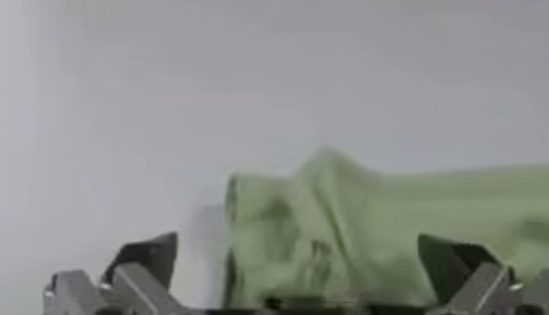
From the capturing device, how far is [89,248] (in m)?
0.28

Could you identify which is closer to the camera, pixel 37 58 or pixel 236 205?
pixel 236 205

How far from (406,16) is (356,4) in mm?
45

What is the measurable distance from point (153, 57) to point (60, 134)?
4.35 inches

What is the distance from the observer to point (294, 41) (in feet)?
1.55

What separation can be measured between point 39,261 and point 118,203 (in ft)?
0.16

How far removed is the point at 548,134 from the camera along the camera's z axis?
14.62 inches

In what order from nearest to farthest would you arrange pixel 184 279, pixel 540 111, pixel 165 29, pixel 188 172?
pixel 184 279 < pixel 188 172 < pixel 540 111 < pixel 165 29

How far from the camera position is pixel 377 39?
0.47m

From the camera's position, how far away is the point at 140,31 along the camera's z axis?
0.47 metres

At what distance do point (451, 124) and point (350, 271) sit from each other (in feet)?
0.46

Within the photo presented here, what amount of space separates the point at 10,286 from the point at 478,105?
28.4cm

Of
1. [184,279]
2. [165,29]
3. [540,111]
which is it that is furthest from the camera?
[165,29]

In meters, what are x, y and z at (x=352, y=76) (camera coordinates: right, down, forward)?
(0.052, -0.055, 0.425)

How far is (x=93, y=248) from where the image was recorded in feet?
0.91

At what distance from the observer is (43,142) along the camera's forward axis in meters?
0.34

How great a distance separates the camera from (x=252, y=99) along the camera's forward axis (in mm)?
394

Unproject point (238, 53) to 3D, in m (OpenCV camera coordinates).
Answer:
(-0.025, -0.074, 0.448)

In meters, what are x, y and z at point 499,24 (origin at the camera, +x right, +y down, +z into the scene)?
(0.180, -0.107, 0.507)

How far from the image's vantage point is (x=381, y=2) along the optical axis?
541 mm

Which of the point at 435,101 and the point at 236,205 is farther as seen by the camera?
the point at 435,101

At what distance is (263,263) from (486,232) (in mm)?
104

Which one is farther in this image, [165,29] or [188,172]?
[165,29]
